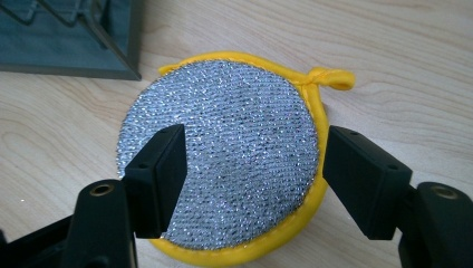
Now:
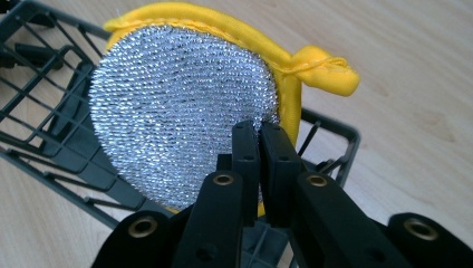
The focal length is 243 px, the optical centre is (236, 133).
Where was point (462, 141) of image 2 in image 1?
out of view
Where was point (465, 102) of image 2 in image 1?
out of view
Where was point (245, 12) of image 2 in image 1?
out of view
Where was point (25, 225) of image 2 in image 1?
out of view
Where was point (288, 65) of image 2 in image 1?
moved
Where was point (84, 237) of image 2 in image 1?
out of view
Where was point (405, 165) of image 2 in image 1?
out of view
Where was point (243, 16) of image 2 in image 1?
out of view
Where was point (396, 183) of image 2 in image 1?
out of view
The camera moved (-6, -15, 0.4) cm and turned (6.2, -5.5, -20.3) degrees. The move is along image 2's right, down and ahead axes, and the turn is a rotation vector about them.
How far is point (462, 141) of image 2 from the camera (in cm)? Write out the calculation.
In image 1: out of view, so can't triangulate
Depth by eye ≈ 21.4 cm
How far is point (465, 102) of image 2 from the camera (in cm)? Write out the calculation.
In image 1: out of view, so can't triangulate
Depth by eye ≈ 22.9 cm
